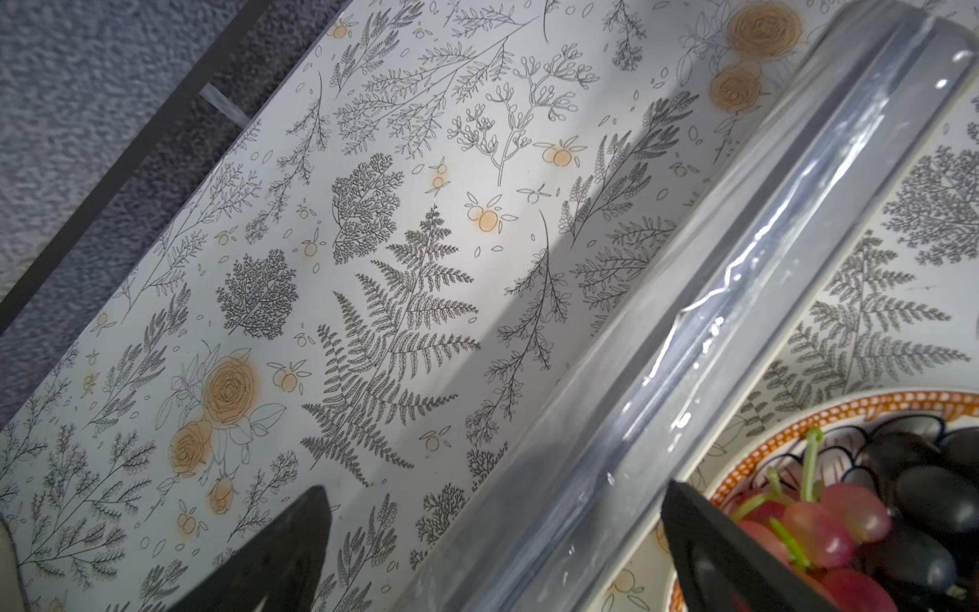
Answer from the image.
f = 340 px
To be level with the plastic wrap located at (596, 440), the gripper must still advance 2 centimeters.
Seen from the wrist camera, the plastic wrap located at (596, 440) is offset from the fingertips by 3 centimeters to the right.
